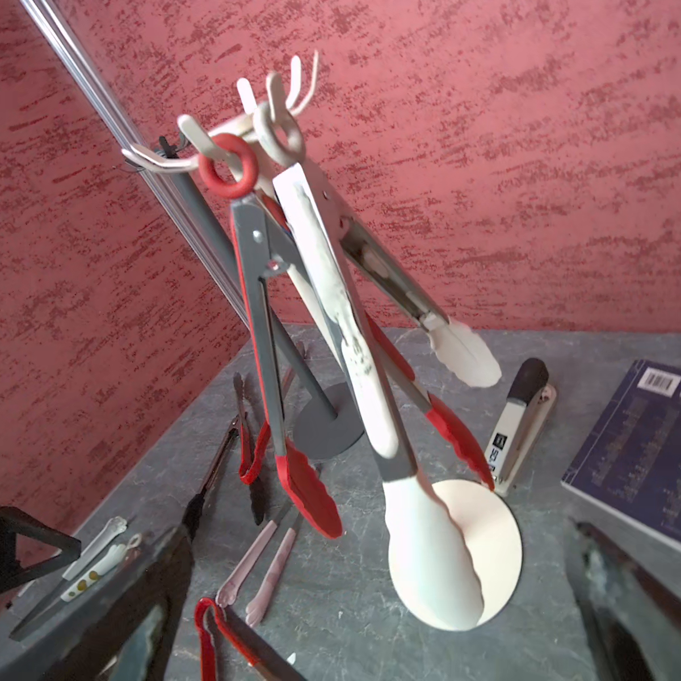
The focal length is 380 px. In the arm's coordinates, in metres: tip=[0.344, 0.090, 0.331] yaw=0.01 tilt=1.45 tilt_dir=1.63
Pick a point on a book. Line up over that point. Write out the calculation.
Book: at (667, 457)
Where the gripper would land: below the picture
Gap right in the picture ≈ 0.183 m
Gap up in the picture ≈ 0.200 m
Picture right, in the arm's axes = (cos(yaw), sin(yaw)) = (cos(0.01), sin(0.01)) = (1.000, 0.010)
Picture up, in the arm's axes = (-sin(yaw), cos(yaw)) = (-0.010, 1.000)
Move = gap right * picture right + gap up * picture up = 0.183 * (1.000, 0.010) + 0.200 * (-0.010, 1.000) = (0.181, 0.202) m
Target = tip + move = (0.344, 0.090) + (0.181, 0.202) = (0.525, 0.292) m
Length of the move = sqrt(0.181^2 + 0.202^2) = 0.271 m
Lined up already (within 0.02 m)? 0.271 >= 0.02, so no
